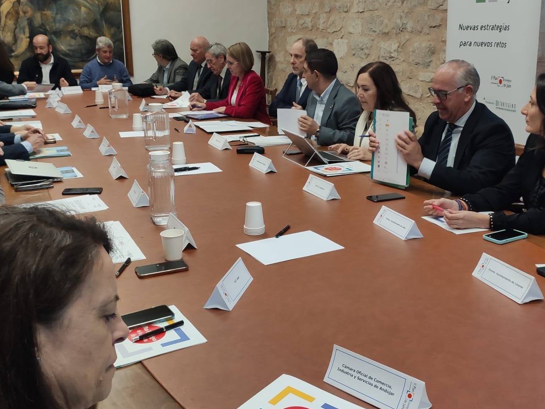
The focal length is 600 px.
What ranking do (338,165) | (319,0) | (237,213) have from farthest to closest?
(319,0), (338,165), (237,213)

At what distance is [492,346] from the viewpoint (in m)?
1.35

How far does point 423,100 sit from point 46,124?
310 centimetres

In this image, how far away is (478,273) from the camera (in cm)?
172

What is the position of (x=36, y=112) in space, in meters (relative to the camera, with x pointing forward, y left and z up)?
(5.05, 1.98, 0.77)

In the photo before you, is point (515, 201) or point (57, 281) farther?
point (515, 201)

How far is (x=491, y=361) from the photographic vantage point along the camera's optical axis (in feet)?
4.23

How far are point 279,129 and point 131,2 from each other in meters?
4.71

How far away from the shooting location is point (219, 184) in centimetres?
274

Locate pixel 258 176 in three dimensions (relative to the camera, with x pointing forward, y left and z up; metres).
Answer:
(2.89, 0.07, 0.14)

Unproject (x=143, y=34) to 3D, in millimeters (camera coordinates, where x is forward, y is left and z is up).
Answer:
(7739, 1668, 2209)

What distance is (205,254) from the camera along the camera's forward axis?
1903 millimetres

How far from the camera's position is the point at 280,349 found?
1.34 metres

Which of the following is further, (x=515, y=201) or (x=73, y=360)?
(x=515, y=201)

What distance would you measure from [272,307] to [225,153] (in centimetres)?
198

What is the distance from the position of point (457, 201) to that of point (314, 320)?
3.59ft

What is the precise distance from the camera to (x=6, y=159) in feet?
9.99

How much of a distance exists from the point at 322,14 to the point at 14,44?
366cm

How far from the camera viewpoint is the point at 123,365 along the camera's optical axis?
129cm

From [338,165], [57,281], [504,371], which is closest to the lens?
[57,281]

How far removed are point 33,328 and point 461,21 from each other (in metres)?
4.35

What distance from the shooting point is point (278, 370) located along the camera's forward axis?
126cm

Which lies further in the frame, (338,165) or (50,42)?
(50,42)
